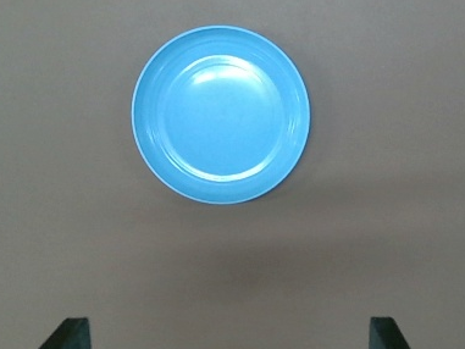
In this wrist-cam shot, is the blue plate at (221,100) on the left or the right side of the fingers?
left
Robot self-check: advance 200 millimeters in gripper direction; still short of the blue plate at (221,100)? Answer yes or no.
yes
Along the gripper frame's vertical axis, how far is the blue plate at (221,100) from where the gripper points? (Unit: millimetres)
84 millimeters up
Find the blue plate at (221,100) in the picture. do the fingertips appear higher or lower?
lower
